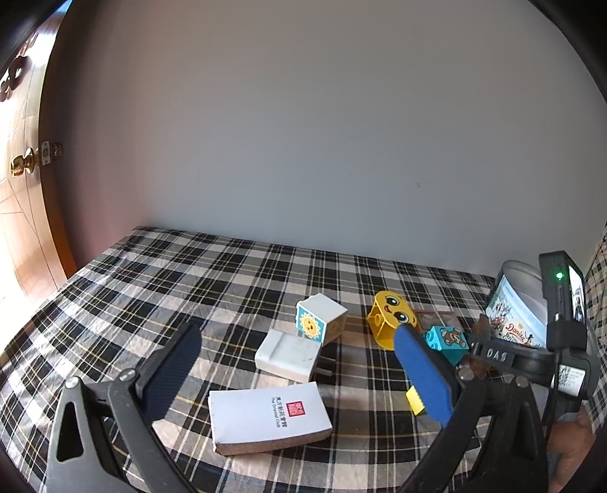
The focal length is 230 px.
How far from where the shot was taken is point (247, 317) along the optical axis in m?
0.22

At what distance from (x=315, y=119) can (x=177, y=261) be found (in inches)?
10.76

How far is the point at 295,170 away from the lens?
0.32 metres

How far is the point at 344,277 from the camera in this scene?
0.30 metres

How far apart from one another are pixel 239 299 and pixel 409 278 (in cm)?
24.0

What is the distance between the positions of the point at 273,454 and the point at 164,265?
266 millimetres

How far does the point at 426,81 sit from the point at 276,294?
0.36m

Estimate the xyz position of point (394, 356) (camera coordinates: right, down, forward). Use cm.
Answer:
(9.3, 9.2, 19.2)

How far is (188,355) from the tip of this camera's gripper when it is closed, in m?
0.06

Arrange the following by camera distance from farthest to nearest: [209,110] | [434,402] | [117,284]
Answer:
[209,110] → [117,284] → [434,402]

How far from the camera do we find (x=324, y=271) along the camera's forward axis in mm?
310

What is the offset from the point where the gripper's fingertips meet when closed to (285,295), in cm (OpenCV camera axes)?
(-1.1, 0.6, 12.9)

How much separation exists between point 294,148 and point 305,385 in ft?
0.94

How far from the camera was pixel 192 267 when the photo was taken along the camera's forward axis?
286 mm

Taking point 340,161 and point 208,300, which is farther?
point 340,161

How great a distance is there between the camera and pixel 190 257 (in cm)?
30.7

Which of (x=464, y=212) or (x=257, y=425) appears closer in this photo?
(x=257, y=425)

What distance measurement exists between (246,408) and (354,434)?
0.258 feet

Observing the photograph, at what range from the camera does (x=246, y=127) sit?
0.955ft

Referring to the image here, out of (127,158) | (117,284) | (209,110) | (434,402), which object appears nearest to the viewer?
(434,402)

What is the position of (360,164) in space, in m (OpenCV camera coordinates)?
(0.091, -0.133, 0.297)

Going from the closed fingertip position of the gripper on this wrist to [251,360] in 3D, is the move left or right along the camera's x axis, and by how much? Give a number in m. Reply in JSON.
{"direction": "left", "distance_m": 0.037}

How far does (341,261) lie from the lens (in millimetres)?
340

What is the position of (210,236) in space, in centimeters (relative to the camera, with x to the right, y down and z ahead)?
(-14.3, -3.7, 36.8)

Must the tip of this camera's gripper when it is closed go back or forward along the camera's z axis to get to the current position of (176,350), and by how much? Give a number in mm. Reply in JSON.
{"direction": "back", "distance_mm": 54}

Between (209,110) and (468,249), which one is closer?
(209,110)

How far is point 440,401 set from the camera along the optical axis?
5.6cm
